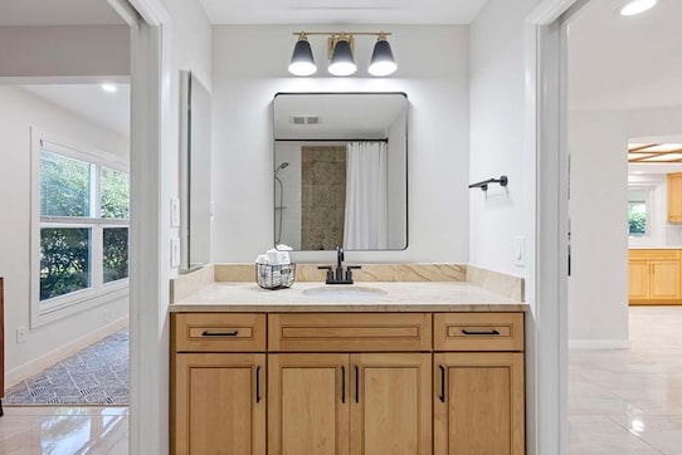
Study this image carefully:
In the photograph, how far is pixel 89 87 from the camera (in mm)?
3785

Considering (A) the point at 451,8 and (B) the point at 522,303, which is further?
(A) the point at 451,8

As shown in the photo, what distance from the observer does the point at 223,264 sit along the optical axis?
8.23ft

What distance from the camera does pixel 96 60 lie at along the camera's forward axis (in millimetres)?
2705

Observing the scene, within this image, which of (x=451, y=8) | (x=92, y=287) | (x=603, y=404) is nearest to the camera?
(x=451, y=8)

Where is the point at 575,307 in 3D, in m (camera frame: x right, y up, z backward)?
(2.24, -0.76, -4.28)

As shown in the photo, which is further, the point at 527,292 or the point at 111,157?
the point at 111,157

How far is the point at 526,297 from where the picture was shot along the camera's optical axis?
183cm

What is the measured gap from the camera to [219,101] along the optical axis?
254 centimetres

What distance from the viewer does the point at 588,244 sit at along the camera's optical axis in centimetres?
428

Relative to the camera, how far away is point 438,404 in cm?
180

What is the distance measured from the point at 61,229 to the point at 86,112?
1.19 m

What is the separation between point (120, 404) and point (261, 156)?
6.26ft

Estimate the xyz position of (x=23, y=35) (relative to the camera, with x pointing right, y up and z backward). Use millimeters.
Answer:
(-1867, 1127, -2728)

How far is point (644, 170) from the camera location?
699 cm

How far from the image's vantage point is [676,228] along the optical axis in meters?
7.32

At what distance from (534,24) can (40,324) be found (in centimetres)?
428

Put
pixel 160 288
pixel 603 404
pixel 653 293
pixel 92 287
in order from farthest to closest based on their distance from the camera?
pixel 653 293 > pixel 92 287 > pixel 603 404 > pixel 160 288

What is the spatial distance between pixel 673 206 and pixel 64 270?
336 inches

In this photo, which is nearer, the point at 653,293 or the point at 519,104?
the point at 519,104

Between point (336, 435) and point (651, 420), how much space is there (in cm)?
214

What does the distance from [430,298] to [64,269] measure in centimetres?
396

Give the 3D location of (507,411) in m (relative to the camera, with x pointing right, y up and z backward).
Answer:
(0.67, -0.74, -1.80)
